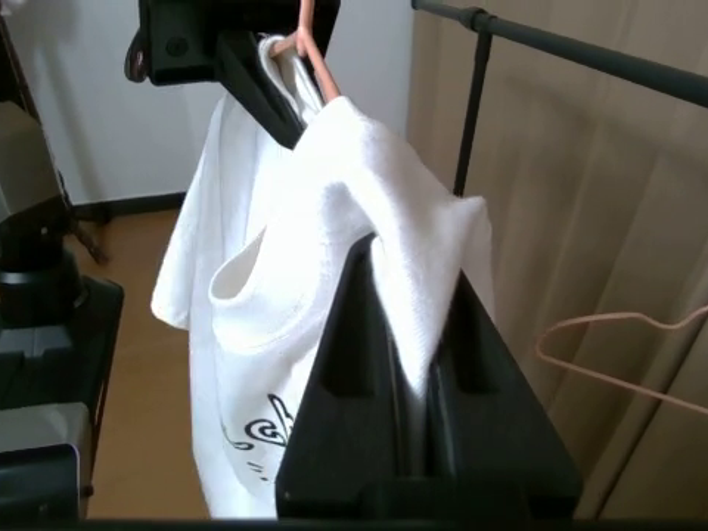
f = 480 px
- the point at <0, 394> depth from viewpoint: 484 millimetres
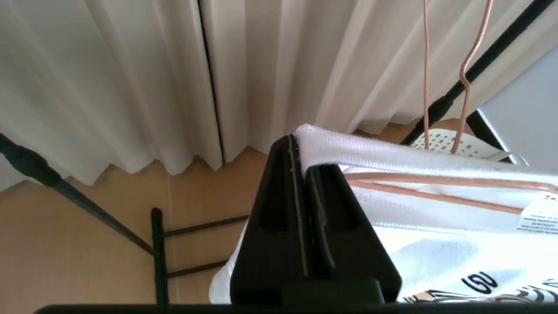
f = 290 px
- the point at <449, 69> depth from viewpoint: 1120 millimetres
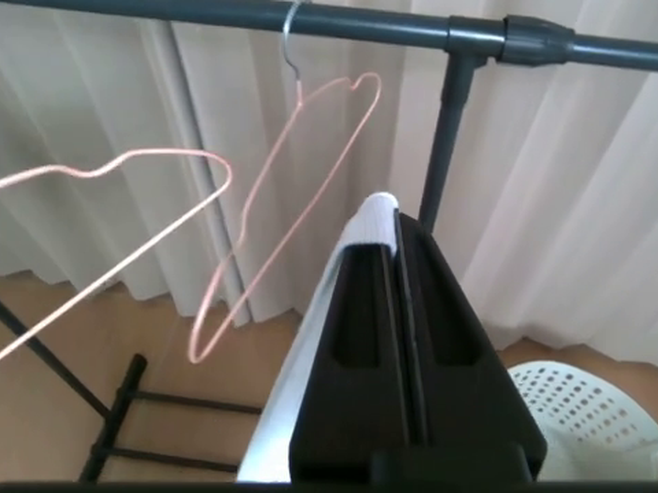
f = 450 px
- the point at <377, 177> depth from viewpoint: 950 millimetres
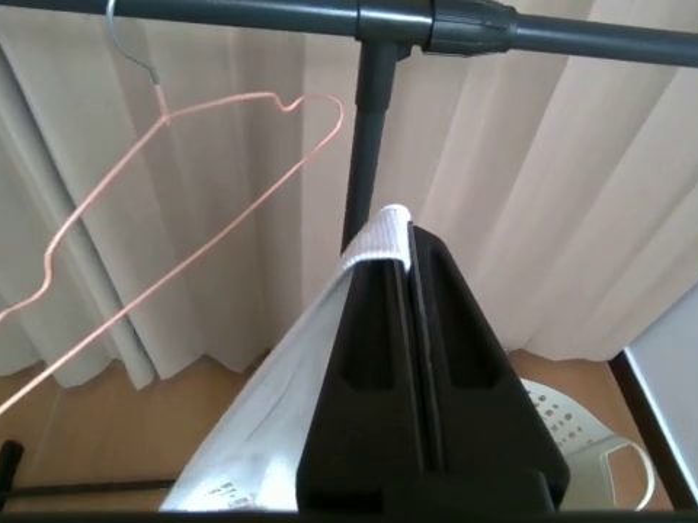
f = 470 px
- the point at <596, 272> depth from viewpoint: 1143 millimetres
